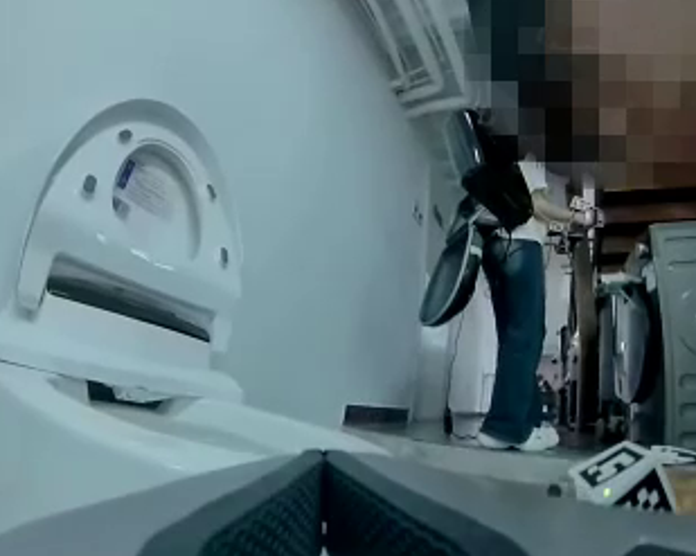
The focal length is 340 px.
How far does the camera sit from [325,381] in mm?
1355

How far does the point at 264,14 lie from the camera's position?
3.616ft

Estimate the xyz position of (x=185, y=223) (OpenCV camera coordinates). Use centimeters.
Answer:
(-35.1, -12.0, 68.3)

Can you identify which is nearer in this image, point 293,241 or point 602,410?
point 293,241

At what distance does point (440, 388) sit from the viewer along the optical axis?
10.110ft

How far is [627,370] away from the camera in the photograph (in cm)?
160.7

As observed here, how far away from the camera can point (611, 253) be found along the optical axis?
2588mm

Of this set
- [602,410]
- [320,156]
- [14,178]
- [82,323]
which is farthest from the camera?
[602,410]

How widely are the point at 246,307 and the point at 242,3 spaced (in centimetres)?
108.6

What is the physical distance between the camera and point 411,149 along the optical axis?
2.569 meters

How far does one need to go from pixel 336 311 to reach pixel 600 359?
6.182 ft

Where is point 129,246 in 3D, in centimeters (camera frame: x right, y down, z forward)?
(-34.7, -5.2, 47.7)

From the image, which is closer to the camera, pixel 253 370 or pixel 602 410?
pixel 253 370

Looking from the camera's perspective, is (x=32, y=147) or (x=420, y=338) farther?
(x=420, y=338)

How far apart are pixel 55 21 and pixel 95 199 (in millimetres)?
504

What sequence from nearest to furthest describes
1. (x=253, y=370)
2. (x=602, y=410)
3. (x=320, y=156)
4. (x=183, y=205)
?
(x=183, y=205) → (x=253, y=370) → (x=320, y=156) → (x=602, y=410)

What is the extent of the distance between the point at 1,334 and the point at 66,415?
252 mm

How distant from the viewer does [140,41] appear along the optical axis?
0.672 meters

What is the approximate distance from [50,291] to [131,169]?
1.136 ft

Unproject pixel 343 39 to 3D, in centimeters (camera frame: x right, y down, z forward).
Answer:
(-0.4, -133.9, 168.4)

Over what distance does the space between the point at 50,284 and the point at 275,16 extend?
53.04 inches

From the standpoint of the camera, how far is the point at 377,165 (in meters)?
1.964

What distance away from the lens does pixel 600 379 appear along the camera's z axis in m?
1.980
